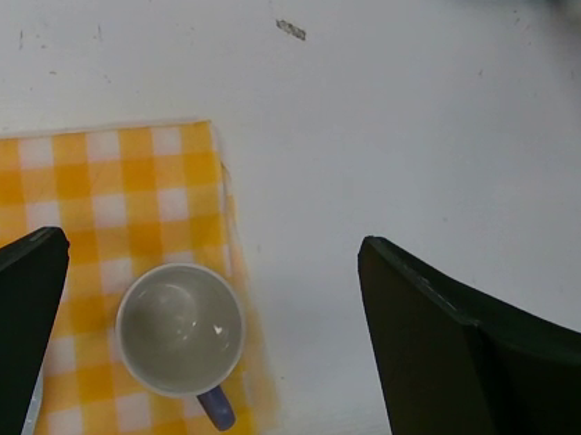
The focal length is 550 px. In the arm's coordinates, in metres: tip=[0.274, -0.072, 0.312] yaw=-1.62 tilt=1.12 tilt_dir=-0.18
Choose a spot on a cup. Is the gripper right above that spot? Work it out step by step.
Cup: pixel (180, 315)
Spot straight below the gripper: (142, 276)
Offset right in the image ~ 0.034 m
Offset up in the image ~ -0.025 m
Image right, in the arm's axes = (cos(yaw), sin(yaw)) = (cos(-1.62), sin(-1.62)) = (-0.049, -0.999)
Image up, in the arm's axes = (-sin(yaw), cos(yaw)) = (0.999, -0.049)
Move = offset right * image right + offset up * image up = 0.034 * (-0.049, -0.999) + (-0.025) * (0.999, -0.049) = (-0.027, -0.033) m
New position = tip + move = (0.274, -0.072) + (-0.027, -0.033) = (0.247, -0.105) m
Length of the move = sqrt((-0.027)**2 + (-0.033)**2) = 0.043 m
Lined up (within 0.02 m)? 0.043 >= 0.02, so no
